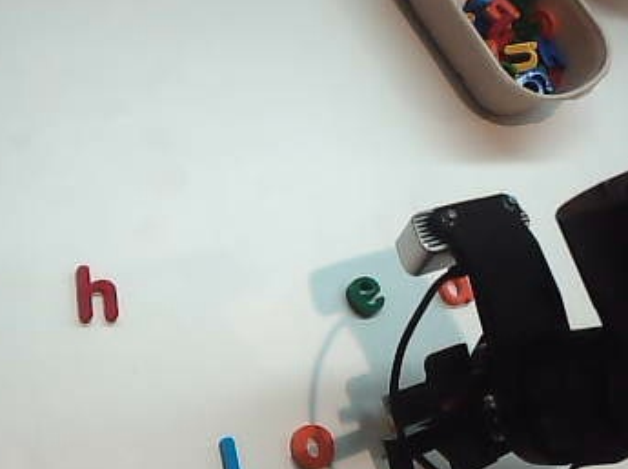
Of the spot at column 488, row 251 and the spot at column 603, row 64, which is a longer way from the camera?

The spot at column 603, row 64, by depth.

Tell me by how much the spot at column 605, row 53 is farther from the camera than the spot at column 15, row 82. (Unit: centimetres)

13.0 centimeters.

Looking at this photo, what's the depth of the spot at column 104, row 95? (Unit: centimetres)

Around 50.4 centimeters.

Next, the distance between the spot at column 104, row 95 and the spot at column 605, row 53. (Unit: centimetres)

approx 35.7 centimeters

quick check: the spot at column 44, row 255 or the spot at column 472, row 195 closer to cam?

Closer: the spot at column 44, row 255

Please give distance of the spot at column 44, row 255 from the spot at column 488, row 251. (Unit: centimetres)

Somewhere around 23.6 centimeters.

